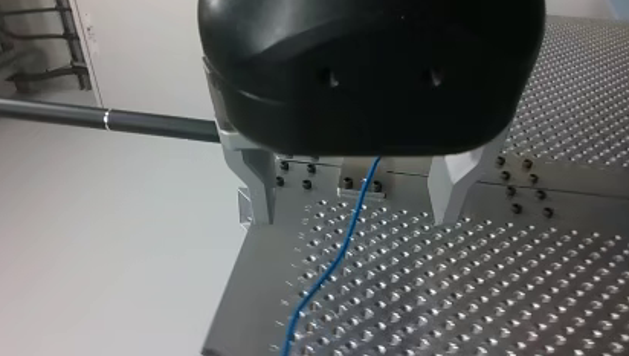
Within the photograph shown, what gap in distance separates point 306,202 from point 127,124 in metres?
0.325

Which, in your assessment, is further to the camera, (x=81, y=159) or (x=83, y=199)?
(x=81, y=159)

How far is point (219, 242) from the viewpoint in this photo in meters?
1.489

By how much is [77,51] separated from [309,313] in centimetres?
206.9

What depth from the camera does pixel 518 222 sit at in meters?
0.447

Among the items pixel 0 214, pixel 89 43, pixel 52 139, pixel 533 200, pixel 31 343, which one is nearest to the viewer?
pixel 533 200

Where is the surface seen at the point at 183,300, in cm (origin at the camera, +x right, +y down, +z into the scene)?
(-36.5, 34.2, 129.6)

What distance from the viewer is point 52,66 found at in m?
2.161

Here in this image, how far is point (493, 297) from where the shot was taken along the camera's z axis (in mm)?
367

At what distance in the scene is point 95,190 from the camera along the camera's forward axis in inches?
66.55

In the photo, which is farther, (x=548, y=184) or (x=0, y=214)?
(x=0, y=214)

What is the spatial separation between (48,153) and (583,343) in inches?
78.30

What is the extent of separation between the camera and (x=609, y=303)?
36.5 cm

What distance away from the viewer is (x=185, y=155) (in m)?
1.893

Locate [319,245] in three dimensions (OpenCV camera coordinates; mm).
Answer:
(5, 60, 410)

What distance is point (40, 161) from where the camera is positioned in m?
1.819

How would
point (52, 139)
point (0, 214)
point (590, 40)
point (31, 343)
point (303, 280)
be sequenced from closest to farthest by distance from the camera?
1. point (303, 280)
2. point (590, 40)
3. point (31, 343)
4. point (0, 214)
5. point (52, 139)

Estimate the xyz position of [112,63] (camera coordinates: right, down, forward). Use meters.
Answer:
(-0.790, -0.447, 1.845)

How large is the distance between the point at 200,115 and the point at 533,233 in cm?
165.0

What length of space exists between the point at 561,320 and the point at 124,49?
5.951ft

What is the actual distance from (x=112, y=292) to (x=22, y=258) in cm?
33.3

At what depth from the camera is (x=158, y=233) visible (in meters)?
1.520

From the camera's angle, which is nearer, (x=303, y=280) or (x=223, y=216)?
(x=303, y=280)
